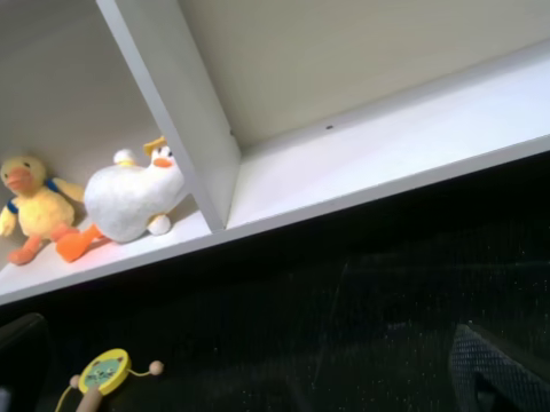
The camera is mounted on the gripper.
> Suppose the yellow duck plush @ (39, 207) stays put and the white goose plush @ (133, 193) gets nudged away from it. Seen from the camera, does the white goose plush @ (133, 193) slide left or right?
right
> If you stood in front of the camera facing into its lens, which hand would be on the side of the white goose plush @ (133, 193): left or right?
right
